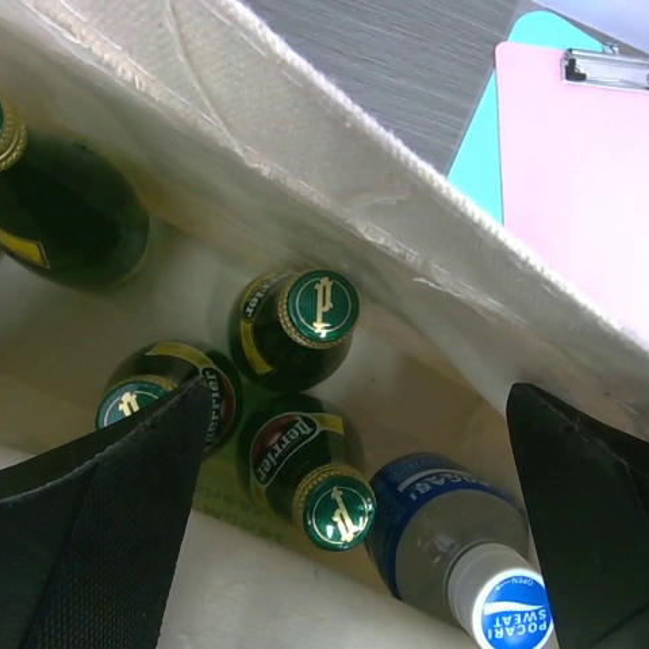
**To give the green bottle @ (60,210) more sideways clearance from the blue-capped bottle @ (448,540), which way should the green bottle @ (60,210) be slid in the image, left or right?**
left

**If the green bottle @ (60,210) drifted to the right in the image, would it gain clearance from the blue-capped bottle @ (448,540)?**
no

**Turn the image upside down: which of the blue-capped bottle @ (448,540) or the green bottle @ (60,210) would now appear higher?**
the blue-capped bottle

